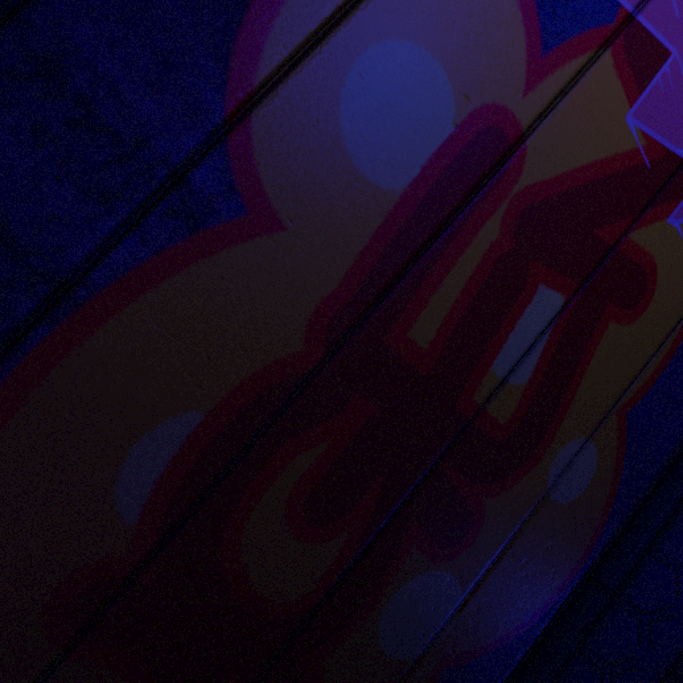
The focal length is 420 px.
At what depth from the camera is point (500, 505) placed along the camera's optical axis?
97.2 inches

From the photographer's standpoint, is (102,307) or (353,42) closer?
(102,307)

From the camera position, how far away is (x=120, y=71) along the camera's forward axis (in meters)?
1.27

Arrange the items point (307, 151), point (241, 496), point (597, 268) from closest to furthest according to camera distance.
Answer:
point (307, 151) < point (241, 496) < point (597, 268)

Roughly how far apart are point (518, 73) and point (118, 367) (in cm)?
206

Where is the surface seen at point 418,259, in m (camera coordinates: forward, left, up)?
(1.89, -0.33, 0.36)

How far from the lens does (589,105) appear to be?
2.15m

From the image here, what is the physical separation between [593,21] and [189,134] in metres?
1.95

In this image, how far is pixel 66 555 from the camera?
1.46 meters

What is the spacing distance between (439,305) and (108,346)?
1387 mm

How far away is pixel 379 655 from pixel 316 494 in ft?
3.76

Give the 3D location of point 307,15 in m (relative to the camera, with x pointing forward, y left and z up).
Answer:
(1.49, 0.12, 1.12)

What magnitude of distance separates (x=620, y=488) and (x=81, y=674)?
10.7 ft

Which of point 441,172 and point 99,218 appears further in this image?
point 441,172

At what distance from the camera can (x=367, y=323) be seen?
184 cm

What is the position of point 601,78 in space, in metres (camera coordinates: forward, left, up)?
(2.15, -1.24, 1.26)

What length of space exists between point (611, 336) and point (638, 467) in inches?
43.5

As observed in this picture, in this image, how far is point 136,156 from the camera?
4.36ft

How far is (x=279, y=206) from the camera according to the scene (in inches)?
61.7

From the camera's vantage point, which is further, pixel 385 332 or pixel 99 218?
pixel 385 332

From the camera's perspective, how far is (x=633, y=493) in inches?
121

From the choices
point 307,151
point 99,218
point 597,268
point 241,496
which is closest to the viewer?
point 99,218

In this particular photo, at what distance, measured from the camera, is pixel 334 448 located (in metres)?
1.89
